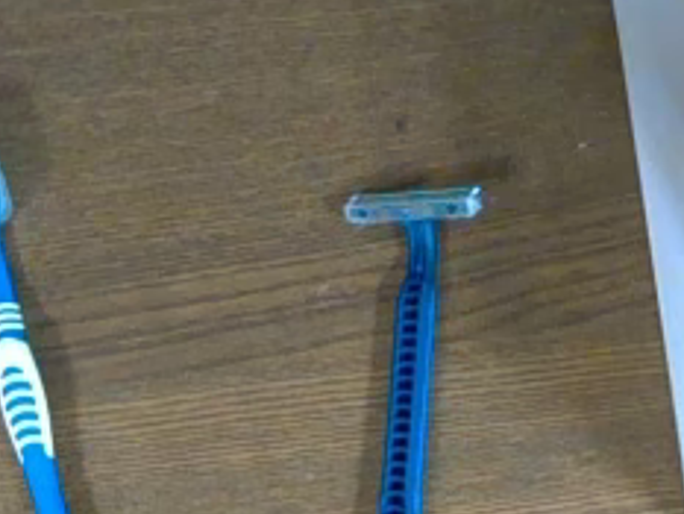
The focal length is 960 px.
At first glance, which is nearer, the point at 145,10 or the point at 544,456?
the point at 544,456

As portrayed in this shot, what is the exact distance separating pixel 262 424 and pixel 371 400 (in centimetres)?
3.5

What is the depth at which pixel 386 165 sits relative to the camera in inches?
12.60

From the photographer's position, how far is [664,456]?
0.965ft

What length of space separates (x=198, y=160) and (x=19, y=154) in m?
0.06

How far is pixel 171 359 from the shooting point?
30.2 cm

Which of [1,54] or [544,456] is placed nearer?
[544,456]

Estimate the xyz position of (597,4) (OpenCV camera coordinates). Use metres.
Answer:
(0.089, -0.086, 0.337)

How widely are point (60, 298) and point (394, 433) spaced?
0.12 m

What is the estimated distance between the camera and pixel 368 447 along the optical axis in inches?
11.60

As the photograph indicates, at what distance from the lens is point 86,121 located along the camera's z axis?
12.74 inches

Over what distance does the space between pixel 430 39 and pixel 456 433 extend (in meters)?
0.13

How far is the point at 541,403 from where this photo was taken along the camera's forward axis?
0.30 metres

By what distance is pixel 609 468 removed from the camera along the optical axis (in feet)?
0.96

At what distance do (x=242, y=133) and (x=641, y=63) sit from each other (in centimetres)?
13.2

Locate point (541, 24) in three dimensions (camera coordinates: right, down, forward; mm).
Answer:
(69, -79, 335)

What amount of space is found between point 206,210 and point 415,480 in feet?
0.36

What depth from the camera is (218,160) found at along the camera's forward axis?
320 mm

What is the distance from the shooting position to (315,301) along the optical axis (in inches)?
12.10

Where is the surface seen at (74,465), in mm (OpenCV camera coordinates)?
(-82, 65, 292)

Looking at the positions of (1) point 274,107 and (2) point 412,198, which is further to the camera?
(1) point 274,107
